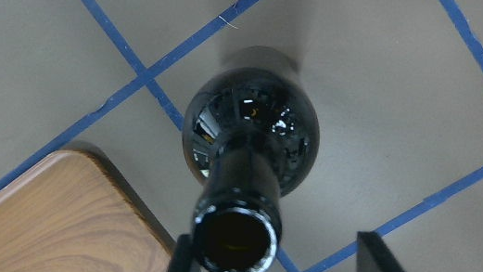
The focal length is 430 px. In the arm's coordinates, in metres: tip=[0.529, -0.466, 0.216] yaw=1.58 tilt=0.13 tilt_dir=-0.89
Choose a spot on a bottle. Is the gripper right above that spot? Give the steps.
Bottle: at (250, 137)
Going straight down, the gripper lands at: (281, 196)
Offset right in the image ≈ -0.013 m
Offset up in the image ≈ 0.035 m
Image right, in the arm's axes = (cos(yaw), sin(yaw)) = (cos(1.58), sin(1.58)) = (-0.009, 1.000)
Image up, in the arm's axes = (-sin(yaw), cos(yaw)) = (-1.000, -0.009)
Move = offset right × image right + offset up × image up = -0.013 × (-0.009, 1.000) + 0.035 × (-1.000, -0.009) = (-0.035, -0.013) m
New position = tip + move = (0.529, -0.466) + (-0.035, -0.013) = (0.494, -0.479) m
Length of the move = √((-0.035)² + (-0.013)²) = 0.037 m
Lined up (within 0.02 m)? 0.037 ≥ 0.02, so no
